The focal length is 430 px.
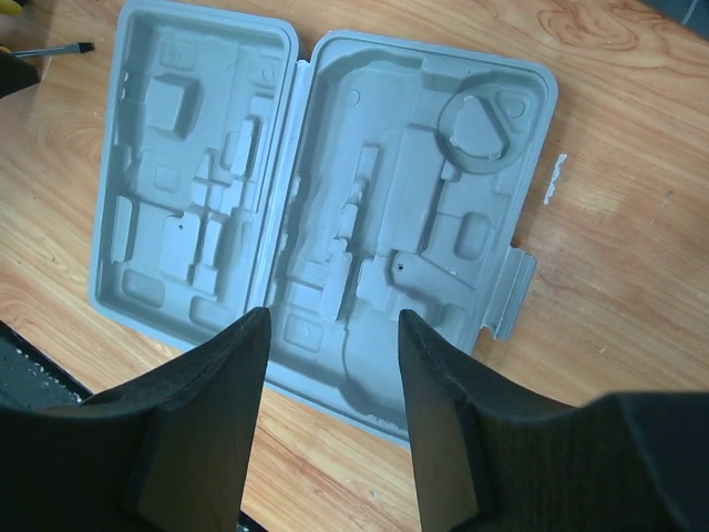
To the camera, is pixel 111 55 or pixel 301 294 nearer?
pixel 301 294

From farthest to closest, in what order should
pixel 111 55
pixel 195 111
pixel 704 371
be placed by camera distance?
pixel 111 55
pixel 195 111
pixel 704 371

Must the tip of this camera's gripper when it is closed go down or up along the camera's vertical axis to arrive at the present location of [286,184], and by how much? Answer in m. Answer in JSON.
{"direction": "up", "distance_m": 0.063}

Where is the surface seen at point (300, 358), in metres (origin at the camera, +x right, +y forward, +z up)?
(-0.031, 0.264, -0.058)

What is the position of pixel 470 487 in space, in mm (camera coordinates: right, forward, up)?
(18, 63, -33)

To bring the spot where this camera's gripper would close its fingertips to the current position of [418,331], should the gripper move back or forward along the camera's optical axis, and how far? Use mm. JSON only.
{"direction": "back", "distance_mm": 30}

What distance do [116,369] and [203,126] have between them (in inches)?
7.74

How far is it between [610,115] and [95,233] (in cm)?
30.7

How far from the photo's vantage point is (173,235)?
26.9cm

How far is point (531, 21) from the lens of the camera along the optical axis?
8.20 inches

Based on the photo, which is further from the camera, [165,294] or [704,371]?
[165,294]

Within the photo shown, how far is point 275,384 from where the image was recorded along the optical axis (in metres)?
0.257

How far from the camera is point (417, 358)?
110mm

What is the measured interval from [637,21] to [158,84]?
0.832ft

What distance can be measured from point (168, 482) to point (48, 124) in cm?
34.1

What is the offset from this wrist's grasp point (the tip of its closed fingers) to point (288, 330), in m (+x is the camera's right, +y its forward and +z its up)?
(-0.032, 0.117, -0.022)

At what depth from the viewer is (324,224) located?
24.9 centimetres

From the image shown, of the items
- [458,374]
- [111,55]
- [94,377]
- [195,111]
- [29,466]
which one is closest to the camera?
[29,466]

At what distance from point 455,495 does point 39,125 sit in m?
0.376

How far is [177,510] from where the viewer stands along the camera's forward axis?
73 millimetres

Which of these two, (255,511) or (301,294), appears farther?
(255,511)

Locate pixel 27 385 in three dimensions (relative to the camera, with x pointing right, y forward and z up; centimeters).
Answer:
(-27.4, 36.0, -10.3)

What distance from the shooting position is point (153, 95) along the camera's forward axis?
0.848ft

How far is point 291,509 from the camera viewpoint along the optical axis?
0.963ft

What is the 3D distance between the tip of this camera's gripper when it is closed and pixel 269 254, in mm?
109

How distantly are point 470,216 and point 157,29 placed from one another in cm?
22.1

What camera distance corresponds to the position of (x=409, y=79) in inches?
8.80
